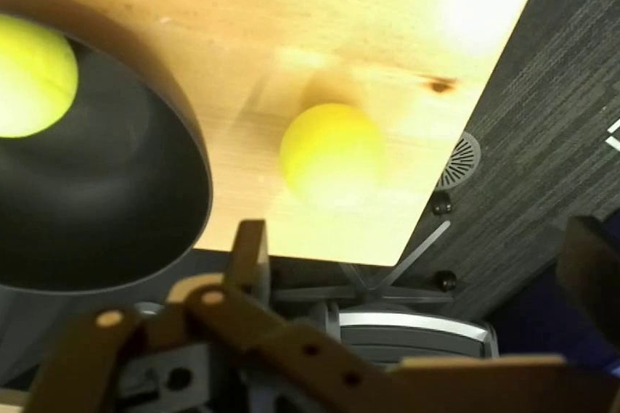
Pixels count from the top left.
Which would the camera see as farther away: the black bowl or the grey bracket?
The black bowl.

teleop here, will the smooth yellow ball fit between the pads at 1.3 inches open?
No.

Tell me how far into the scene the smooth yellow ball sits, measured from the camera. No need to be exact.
11 inches.

